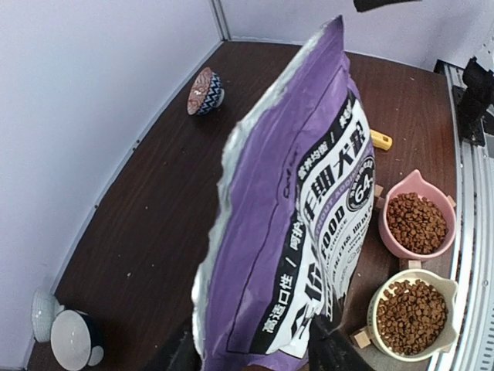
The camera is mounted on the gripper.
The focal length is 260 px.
### How deep is the bag near [296, 185] relative to the fingertips, in the gripper's pointing direction? In inches, please.
3.5 inches

### Move the end effector until it points at the bag near [296, 185] — how far in each direction, sideways and vertical? In inches, please.
right by 1.0 inches, up by 0.9 inches

